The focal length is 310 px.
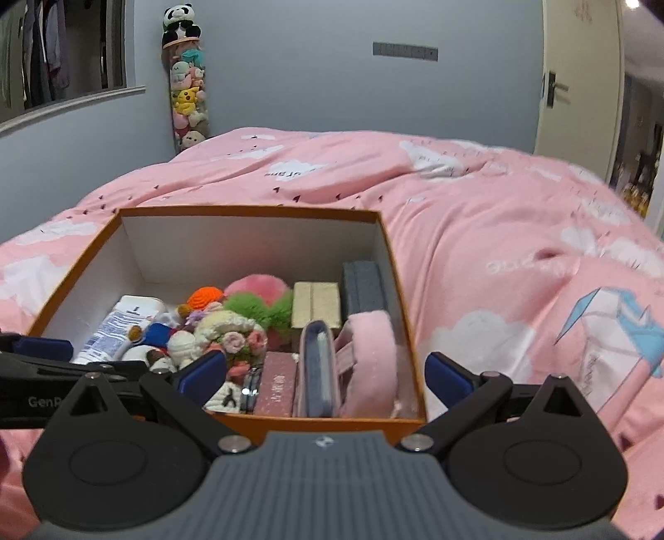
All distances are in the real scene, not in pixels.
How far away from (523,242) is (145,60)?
2.379m

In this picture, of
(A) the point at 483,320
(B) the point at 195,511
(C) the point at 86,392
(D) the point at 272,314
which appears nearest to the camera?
(B) the point at 195,511

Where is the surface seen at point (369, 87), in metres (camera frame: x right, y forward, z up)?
(0.289, 1.778, 1.284)

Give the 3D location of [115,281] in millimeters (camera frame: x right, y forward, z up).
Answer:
(-244, 301, -2)

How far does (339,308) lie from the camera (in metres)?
0.286

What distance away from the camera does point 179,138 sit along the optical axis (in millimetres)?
1990

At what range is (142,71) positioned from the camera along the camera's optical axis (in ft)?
4.834

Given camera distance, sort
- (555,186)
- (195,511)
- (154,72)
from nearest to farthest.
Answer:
(195,511)
(555,186)
(154,72)

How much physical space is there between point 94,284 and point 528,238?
448 mm

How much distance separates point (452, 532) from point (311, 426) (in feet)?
0.408

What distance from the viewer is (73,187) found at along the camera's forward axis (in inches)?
46.22

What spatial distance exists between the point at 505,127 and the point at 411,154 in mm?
1566

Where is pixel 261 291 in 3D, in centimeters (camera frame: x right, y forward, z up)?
(-6.3, 29.6, -1.2)

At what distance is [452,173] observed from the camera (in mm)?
767

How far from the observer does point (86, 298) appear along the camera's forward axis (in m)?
0.244

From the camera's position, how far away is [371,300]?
0.877ft

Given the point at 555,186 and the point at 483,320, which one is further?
the point at 555,186

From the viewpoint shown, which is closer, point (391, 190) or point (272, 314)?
point (272, 314)

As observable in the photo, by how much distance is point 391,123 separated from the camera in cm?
188.5

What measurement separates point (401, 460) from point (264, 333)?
21.4 cm

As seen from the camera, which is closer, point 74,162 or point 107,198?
point 107,198

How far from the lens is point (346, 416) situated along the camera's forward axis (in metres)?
0.166

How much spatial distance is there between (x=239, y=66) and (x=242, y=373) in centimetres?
231.3
